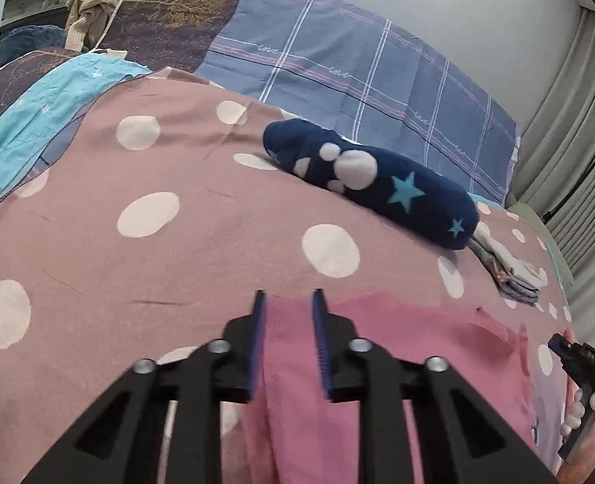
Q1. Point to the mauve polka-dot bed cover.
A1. <195, 262>

